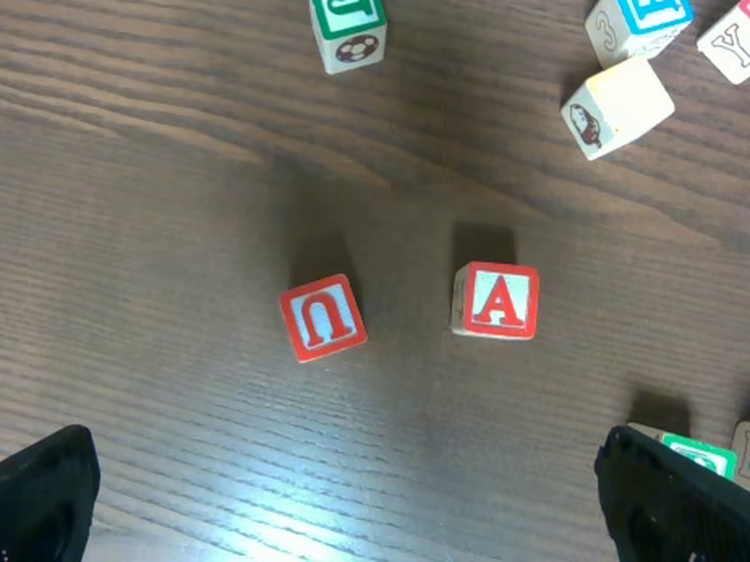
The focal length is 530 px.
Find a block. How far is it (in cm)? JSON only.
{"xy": [347, 12], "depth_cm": 23.6}
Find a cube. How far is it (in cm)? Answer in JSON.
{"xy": [621, 102], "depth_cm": 22.7}
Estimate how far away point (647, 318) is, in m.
0.24
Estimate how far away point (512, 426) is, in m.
0.24
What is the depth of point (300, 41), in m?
0.27
